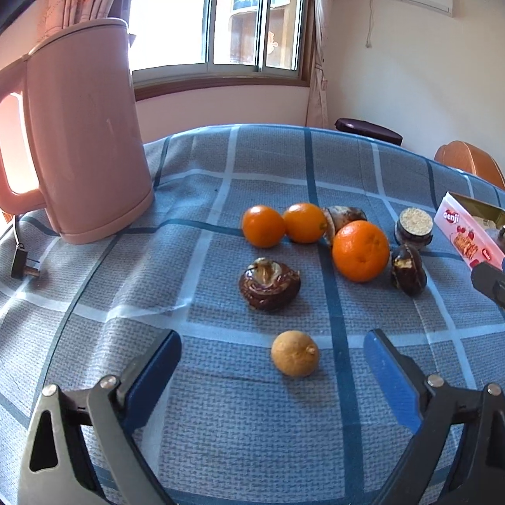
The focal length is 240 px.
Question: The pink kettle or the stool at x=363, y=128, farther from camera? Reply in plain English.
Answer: It would be the stool.

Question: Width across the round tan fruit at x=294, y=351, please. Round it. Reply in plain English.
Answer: Looks like 1 in.

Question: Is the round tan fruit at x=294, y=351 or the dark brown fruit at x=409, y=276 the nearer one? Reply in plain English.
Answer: The round tan fruit is closer to the camera.

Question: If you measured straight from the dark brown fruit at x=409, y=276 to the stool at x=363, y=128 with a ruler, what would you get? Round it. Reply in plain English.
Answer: Straight line: 75 in.

